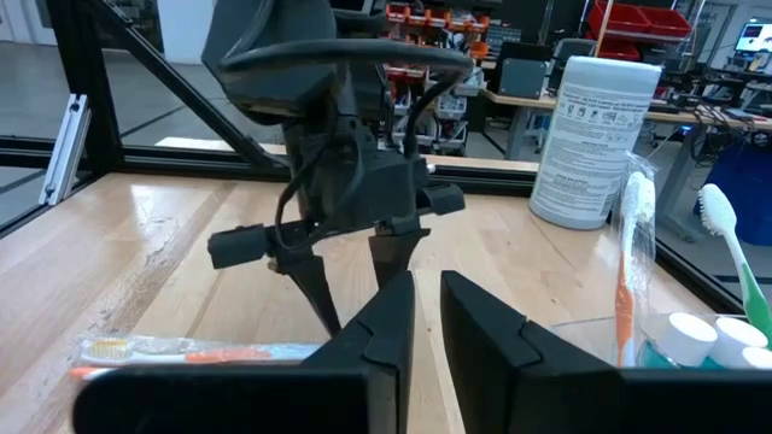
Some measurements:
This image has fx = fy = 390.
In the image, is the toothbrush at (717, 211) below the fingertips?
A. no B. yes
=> A
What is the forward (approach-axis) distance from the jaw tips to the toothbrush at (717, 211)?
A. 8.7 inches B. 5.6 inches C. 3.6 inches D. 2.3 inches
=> B
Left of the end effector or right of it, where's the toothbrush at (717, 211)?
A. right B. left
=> A
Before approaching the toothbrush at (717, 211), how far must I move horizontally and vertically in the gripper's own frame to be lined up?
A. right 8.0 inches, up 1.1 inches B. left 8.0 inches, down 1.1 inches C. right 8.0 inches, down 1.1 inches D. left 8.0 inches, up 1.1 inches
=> C
